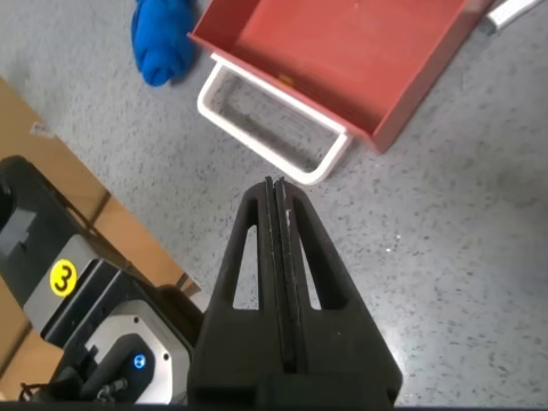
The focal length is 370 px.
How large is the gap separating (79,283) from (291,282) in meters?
0.476

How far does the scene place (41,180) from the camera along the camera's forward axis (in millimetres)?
534

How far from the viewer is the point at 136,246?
127.7 cm

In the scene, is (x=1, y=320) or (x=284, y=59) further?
(x=1, y=320)

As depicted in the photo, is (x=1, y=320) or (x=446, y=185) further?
(x=1, y=320)

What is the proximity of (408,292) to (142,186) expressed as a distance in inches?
11.76

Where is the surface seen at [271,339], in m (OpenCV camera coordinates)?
(-0.001, 0.025, 0.069)

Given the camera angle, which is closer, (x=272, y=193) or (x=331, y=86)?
(x=272, y=193)

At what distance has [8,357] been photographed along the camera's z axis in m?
1.569

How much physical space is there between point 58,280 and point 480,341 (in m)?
0.483

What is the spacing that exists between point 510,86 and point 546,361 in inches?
7.75

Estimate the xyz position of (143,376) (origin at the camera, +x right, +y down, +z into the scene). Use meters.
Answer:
(-0.160, 0.209, 0.439)

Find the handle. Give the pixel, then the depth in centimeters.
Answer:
(272, 122), 36.4 centimeters

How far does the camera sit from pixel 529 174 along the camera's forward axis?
0.919 ft

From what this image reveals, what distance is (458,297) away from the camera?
0.287 metres

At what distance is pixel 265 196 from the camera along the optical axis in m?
0.108

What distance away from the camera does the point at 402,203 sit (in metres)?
0.311

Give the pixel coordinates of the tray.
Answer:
(344, 51)

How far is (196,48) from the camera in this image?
0.410 meters
